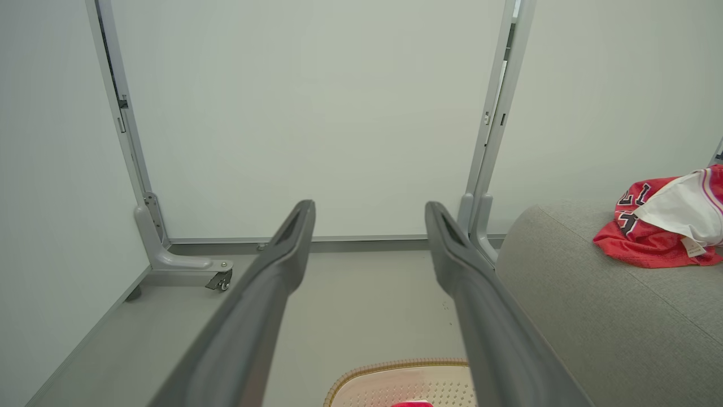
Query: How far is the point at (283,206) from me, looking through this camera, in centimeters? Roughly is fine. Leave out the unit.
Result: 85
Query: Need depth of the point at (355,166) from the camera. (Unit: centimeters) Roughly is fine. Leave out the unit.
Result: 82
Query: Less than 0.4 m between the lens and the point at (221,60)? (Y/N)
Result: N.
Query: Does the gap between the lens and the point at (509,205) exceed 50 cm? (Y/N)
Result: Y.
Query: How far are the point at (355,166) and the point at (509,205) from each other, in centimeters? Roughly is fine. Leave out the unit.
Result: 56
